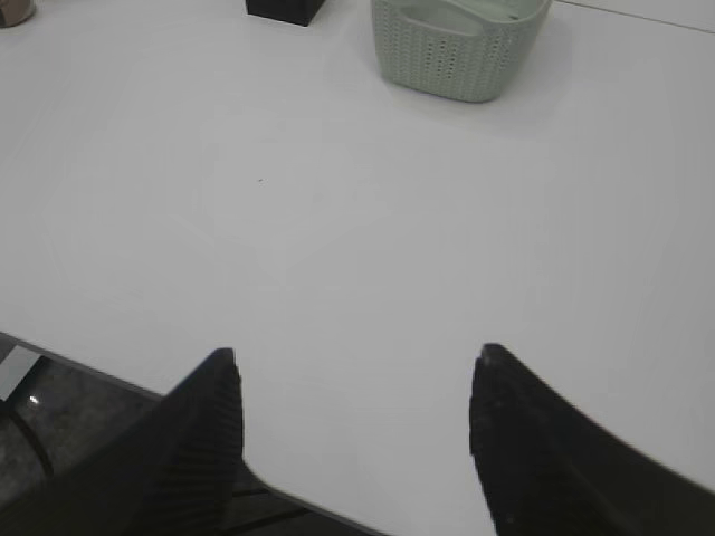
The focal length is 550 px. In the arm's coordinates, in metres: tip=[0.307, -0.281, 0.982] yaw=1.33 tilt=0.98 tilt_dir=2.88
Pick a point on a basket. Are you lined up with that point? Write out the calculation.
Basket: pixel (458, 47)
Spot straight below the gripper: (335, 499)
Offset right in the picture ≈ 0.100 m
Offset up in the picture ≈ 0.343 m
Picture right, in the arm's axes = (cos(yaw), sin(yaw)) = (cos(1.33), sin(1.33)) = (0.238, 0.971)
Picture up, in the arm's axes = (-sin(yaw), cos(yaw)) = (-0.971, 0.238)
Move = offset right × picture right + offset up × picture up = 0.100 × (0.238, 0.971) + 0.343 × (-0.971, 0.238) = (-0.309, 0.179) m
Goal = tip + move = (0.307, -0.281) + (-0.309, 0.179) = (-0.002, -0.102) m
Length of the move = √((-0.309)² + 0.179²) = 0.357 m
Lined up (within 0.02 m)? 0.357 ≥ 0.02, so no
